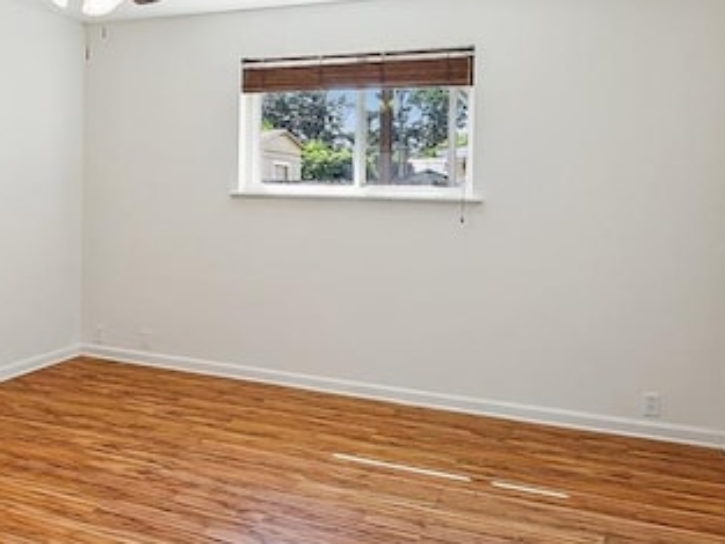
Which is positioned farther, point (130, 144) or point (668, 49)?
point (130, 144)

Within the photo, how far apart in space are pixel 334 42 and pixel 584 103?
153 centimetres

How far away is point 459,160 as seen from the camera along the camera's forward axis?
446cm

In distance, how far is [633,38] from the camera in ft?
13.1

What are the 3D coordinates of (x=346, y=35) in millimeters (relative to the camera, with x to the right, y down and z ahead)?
(-107, -1497, 4483)

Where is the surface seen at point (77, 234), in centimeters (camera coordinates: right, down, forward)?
(-212, -27, 516)

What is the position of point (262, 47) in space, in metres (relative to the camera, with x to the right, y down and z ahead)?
(-0.67, -1.50, 4.66)

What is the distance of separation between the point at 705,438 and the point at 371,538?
2.15 m

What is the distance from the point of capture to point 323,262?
4.68m

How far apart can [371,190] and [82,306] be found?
7.82 ft

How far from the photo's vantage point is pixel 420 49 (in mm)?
4347

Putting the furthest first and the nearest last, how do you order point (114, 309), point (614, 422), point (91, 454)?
point (114, 309) > point (614, 422) > point (91, 454)

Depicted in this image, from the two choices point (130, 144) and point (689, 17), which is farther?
point (130, 144)

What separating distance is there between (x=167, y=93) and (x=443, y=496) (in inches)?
126

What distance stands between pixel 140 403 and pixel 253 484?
132 centimetres

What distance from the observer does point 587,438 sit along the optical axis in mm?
4149

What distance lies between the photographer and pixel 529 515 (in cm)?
315

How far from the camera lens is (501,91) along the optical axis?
4.25 metres

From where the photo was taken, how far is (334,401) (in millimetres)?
4573

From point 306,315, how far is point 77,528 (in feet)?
7.35

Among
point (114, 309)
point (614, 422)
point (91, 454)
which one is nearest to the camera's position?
point (91, 454)

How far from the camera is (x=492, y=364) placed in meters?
4.42

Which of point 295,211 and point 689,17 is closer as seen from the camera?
point 689,17
